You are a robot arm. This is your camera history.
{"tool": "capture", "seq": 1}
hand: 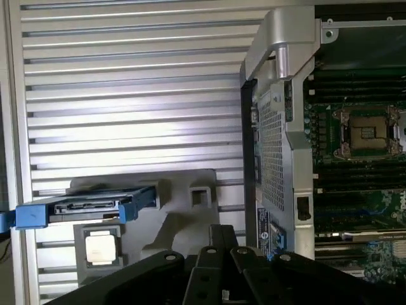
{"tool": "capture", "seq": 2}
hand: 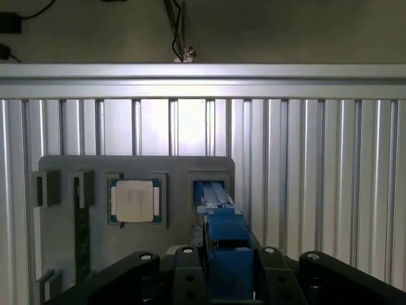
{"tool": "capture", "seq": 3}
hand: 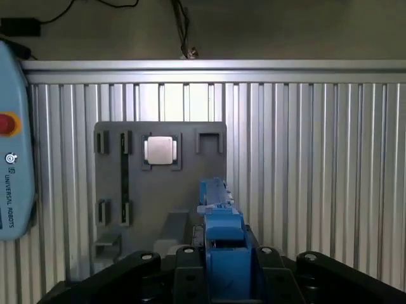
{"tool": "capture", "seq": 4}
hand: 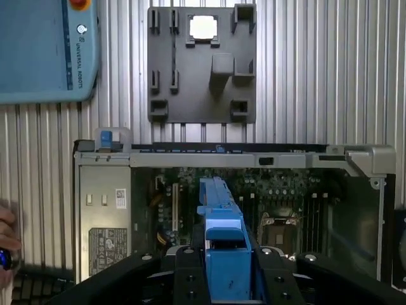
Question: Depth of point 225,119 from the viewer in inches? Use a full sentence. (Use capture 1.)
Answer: The scene depth at point 225,119 is 14.7 inches.

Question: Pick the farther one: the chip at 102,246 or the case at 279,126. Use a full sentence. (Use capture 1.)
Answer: When the chip at 102,246 and the case at 279,126 are compared by camera distance, the farther is the chip.

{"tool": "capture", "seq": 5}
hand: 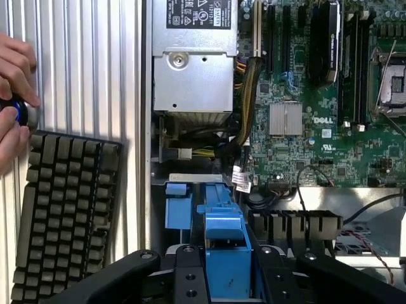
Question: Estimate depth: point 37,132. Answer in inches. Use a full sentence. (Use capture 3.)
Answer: Point 37,132 is at a depth of 15.5 inches.

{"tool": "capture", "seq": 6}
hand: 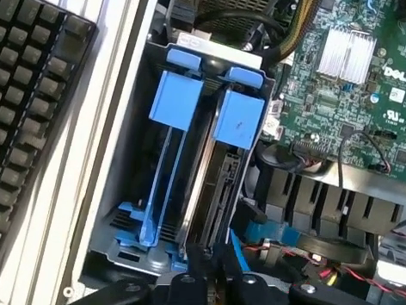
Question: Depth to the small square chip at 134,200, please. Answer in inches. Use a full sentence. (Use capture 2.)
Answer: The small square chip at 134,200 appears at a camera distance of 9.8 inches.

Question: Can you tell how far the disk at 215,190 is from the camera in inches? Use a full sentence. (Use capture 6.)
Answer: From the lens, the disk at 215,190 is about 7.2 inches away.

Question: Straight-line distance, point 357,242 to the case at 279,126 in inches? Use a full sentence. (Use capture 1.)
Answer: Measured in 3D, the distance from point 357,242 to the case at 279,126 is 9.8 inches.

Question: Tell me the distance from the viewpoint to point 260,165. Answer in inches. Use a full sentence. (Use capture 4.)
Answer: The distance from the camera to point 260,165 is 12.5 inches.

